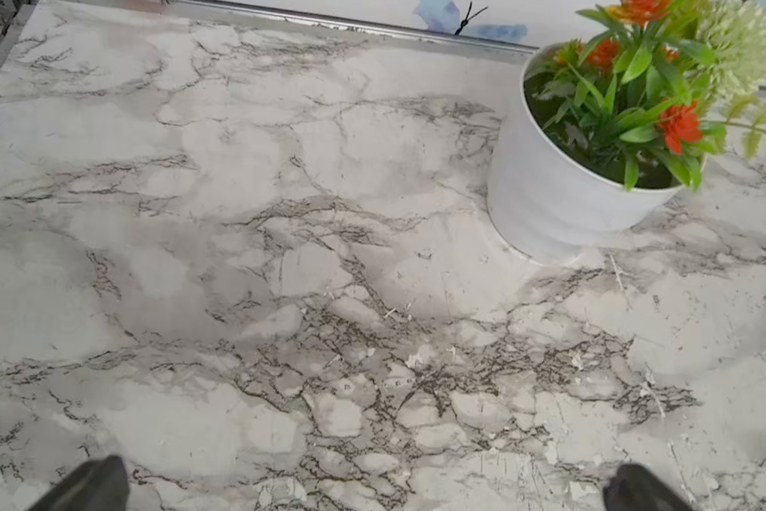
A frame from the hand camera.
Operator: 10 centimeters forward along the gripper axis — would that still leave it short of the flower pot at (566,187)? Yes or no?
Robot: Yes.
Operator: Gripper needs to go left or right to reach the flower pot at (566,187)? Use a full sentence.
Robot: The side of the gripper that the flower pot at (566,187) is on is the right.
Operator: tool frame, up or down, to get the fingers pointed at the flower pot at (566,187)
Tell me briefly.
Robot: It's down in the gripper's frame.
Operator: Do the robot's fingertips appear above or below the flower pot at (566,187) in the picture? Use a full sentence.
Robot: In the picture, the robot's fingertips are below the flower pot at (566,187).
